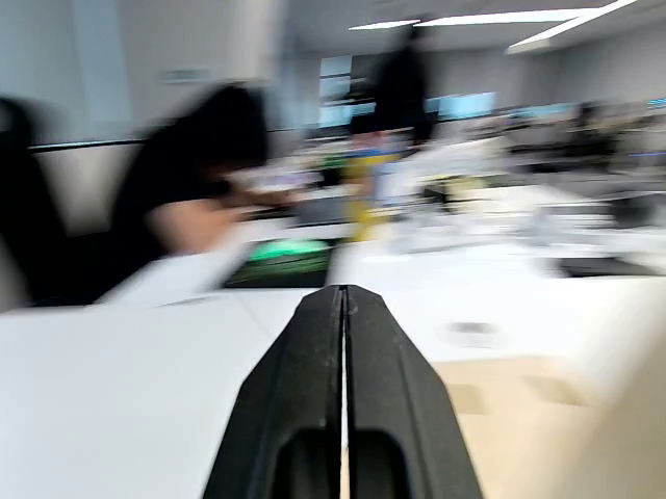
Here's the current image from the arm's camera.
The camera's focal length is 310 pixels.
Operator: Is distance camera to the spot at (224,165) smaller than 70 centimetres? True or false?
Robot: false
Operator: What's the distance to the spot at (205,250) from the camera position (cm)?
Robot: The spot at (205,250) sits about 78.6 centimetres away.
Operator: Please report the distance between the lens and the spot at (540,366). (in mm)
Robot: Roughly 351 millimetres from the viewpoint.
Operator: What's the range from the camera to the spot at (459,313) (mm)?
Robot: It's 456 millimetres away.
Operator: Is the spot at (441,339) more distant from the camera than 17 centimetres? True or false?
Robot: true
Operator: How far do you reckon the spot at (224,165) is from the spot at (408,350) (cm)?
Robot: Just about 95.3 centimetres.
